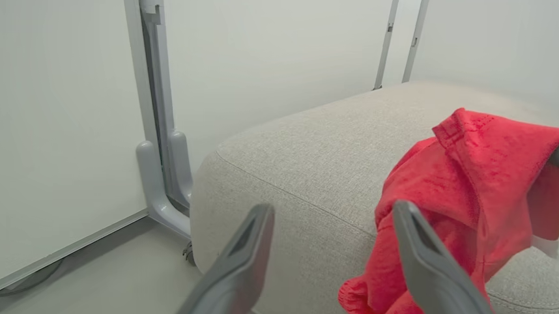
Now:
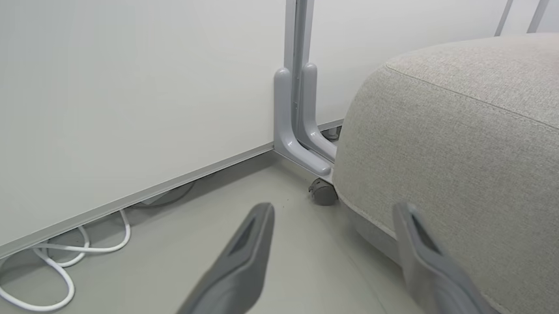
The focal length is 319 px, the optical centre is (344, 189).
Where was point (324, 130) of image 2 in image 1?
hidden
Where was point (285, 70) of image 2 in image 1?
[148, 143]
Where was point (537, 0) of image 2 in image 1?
[408, 49]
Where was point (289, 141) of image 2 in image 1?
[162, 206]
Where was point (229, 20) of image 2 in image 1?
[73, 111]
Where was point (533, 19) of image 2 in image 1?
[406, 67]
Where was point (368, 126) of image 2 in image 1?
[202, 205]
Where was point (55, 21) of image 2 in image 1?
out of view
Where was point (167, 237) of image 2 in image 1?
out of view
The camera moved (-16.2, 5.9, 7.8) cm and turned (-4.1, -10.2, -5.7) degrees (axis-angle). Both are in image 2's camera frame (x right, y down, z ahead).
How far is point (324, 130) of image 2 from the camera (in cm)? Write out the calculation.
Same point in image 1: hidden, so can't triangulate
Estimated depth ≈ 86.5 cm
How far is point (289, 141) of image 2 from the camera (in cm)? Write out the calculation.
Same point in image 1: (162, 206)
Lens distortion: small
Corrected for the turn = (162, 206) rotated by (4.1, 10.2, 5.7) degrees = (231, 169)
Parallax in x = 231 − 289 = -58 px
Pixels from centre = 231 − 344 = -113 px
Depth = (focal length × move right − pixels from centre × move ahead) / parallax = (319 × (-16.2) − (-113) × 7.8) / (-58) = (-5167.8 − (-881.4)) / (-58) = -4286.4 / (-58) = 73.9 cm
